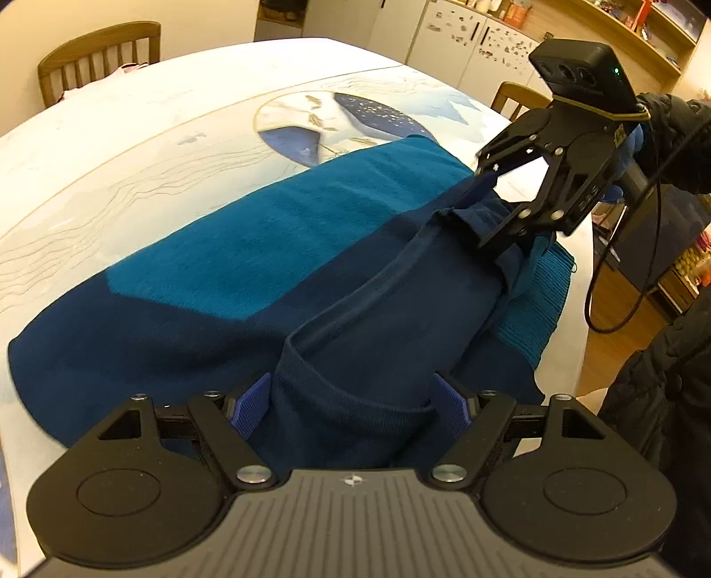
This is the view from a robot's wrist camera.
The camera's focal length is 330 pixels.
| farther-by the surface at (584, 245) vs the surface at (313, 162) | 6.3 cm. |
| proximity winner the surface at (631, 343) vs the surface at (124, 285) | The surface at (124, 285). |
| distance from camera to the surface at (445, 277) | 22.1 cm. |
